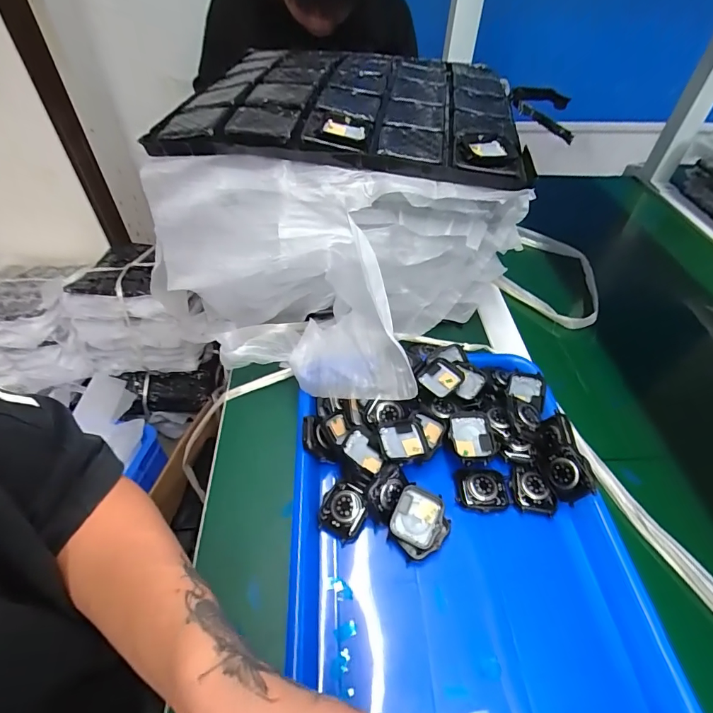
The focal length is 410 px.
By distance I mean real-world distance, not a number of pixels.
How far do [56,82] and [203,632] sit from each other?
4.319 feet

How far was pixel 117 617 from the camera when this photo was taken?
0.852ft

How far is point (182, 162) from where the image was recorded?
14.28 inches

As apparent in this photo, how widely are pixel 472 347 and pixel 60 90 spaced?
4.041 feet

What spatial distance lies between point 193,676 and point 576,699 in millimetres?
247

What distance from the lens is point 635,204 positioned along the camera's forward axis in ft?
2.657

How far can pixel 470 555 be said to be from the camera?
333 millimetres

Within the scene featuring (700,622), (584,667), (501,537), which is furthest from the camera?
(700,622)

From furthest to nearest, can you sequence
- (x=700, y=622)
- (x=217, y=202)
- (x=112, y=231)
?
(x=112, y=231)
(x=700, y=622)
(x=217, y=202)

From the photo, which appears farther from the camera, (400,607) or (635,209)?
(635,209)

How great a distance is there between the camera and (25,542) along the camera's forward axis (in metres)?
0.246

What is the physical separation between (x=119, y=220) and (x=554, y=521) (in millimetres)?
1403

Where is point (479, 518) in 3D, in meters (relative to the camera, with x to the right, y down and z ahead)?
(0.104, 0.138, 0.348)

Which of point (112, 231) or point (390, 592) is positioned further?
point (112, 231)

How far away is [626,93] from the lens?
1109 mm

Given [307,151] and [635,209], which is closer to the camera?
[307,151]

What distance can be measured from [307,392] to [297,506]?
0.103 metres

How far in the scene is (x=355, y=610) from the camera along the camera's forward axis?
0.302 metres

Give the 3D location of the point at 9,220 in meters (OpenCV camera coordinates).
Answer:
(-0.978, -0.384, 1.158)

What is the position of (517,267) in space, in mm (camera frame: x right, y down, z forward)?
(259, -143, 662)

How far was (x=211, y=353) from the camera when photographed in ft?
3.698

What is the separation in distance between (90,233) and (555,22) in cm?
130.0

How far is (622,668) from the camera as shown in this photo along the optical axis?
0.912ft
